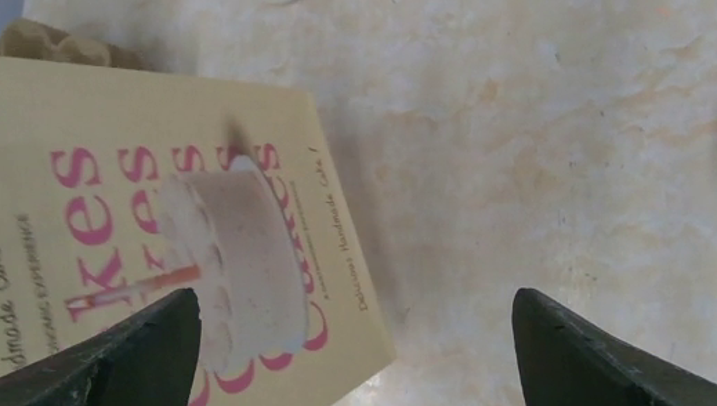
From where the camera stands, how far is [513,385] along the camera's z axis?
0.444m

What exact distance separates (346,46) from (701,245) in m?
0.334

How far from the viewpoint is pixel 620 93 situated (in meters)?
0.422

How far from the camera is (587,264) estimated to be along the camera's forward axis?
424mm

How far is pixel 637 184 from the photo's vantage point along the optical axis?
41.2cm

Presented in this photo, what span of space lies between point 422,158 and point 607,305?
7.26 inches

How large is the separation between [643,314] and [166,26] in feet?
1.842

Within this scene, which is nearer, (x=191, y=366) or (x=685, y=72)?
(x=191, y=366)

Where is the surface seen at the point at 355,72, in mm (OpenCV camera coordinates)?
(-2, -117, 539)

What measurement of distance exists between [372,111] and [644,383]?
456mm

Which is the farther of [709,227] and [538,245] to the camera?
[538,245]

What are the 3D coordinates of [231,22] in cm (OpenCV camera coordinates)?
(-13.1, -18.6, 62.3)

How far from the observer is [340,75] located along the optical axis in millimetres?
547

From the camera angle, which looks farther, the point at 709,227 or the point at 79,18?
the point at 79,18

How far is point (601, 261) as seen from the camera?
42.0 centimetres

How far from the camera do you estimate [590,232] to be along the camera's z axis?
425 millimetres

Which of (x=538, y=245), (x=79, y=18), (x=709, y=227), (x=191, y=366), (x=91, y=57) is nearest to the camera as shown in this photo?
(x=191, y=366)

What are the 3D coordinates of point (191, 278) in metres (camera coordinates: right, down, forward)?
(-0.085, 0.038, 0.305)

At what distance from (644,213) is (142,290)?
326 mm

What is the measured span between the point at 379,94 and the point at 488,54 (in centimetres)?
10.1

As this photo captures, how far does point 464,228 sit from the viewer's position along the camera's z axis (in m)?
0.474

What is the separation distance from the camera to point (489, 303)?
0.458 metres

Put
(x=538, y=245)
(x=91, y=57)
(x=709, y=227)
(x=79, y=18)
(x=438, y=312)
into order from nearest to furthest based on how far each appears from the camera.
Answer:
1. (x=709, y=227)
2. (x=538, y=245)
3. (x=438, y=312)
4. (x=91, y=57)
5. (x=79, y=18)
